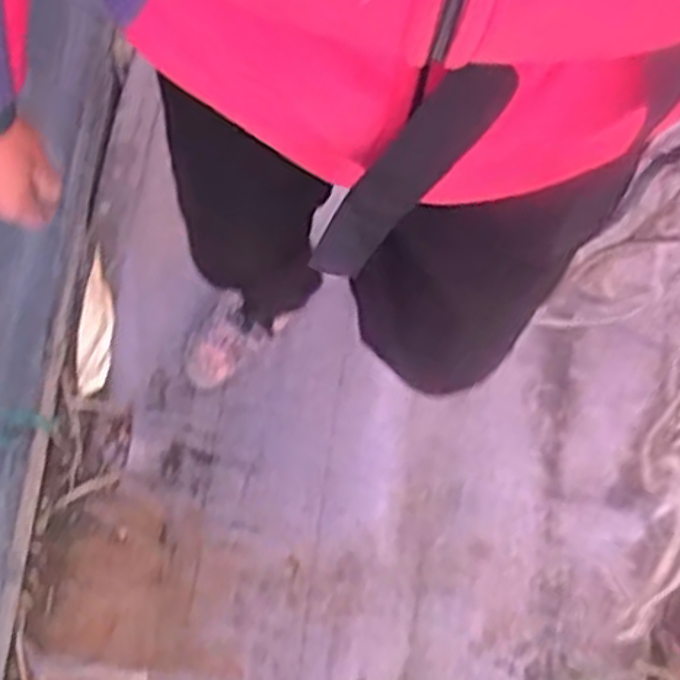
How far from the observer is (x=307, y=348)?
123.6 cm

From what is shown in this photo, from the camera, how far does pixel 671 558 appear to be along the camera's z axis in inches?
35.82

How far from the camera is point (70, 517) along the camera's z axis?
111.6 cm

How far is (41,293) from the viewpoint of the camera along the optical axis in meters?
1.114

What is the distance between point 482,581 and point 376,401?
0.926 ft

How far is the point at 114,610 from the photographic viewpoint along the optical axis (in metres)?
1.100

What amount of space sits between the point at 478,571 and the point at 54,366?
637 mm

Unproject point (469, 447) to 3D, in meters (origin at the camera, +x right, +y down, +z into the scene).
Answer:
(0.168, 0.153, 1.273)

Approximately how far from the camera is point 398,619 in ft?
3.946

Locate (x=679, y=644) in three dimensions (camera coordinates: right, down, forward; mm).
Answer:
(476, 447, 1378)

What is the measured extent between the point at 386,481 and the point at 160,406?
1.073 feet

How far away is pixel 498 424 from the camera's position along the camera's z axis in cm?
129.1

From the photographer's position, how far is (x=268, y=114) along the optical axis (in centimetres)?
52.4

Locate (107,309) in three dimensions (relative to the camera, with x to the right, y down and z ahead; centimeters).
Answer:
(-31.9, -4.1, 116.7)

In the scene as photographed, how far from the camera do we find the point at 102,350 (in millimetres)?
1158
